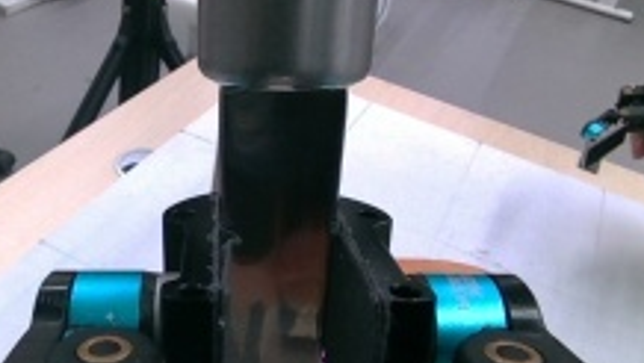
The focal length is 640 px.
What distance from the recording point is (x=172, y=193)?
1.748ft

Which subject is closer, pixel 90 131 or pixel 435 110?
pixel 90 131

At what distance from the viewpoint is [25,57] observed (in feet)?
6.265

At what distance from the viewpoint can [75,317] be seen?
8.1cm

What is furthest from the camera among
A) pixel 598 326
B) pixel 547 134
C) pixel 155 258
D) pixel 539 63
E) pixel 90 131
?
pixel 539 63

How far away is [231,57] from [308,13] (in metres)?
0.011

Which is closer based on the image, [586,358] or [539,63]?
[586,358]

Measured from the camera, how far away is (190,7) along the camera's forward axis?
202.7 centimetres

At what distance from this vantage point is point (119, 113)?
0.643 meters

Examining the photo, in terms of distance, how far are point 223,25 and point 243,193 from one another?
0.022 metres

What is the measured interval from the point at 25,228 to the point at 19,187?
59 millimetres

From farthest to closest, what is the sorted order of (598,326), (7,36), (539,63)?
(539,63) → (7,36) → (598,326)

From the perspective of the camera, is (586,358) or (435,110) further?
(435,110)

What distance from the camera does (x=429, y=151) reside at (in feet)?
2.259

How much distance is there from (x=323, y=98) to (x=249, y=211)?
0.057 feet

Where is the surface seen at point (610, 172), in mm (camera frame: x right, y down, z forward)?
(307, -8, 762)

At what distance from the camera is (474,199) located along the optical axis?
635mm

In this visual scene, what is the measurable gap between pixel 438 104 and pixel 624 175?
0.696ft

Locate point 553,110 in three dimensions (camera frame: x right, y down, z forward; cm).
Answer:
(78.5, -24.1, 240.8)

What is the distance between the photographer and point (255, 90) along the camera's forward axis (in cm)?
8.2

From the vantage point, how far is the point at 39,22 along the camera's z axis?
2.121 metres

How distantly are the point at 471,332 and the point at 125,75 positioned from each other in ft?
5.309

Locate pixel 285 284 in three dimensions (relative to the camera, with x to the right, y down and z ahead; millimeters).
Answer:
(-5, 14, 89)
